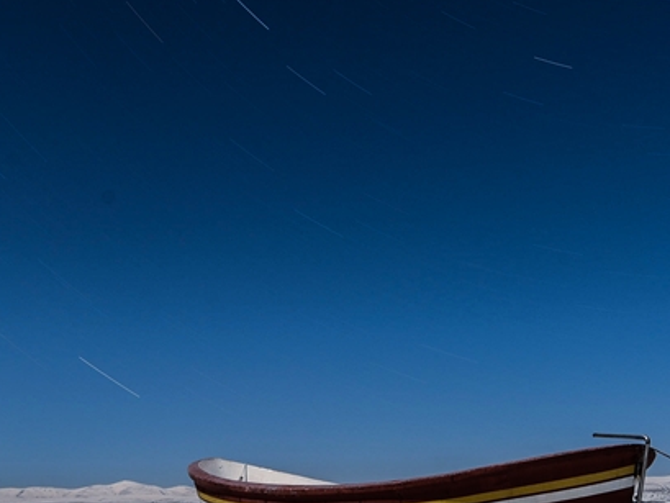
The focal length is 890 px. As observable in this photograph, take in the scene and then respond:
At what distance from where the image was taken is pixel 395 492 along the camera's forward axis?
15561 mm

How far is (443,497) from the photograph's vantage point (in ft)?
49.5

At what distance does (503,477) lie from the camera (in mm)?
14539

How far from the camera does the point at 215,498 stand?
19.5 metres

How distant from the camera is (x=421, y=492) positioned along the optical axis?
15.3 metres

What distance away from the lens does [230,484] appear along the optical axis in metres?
18.5
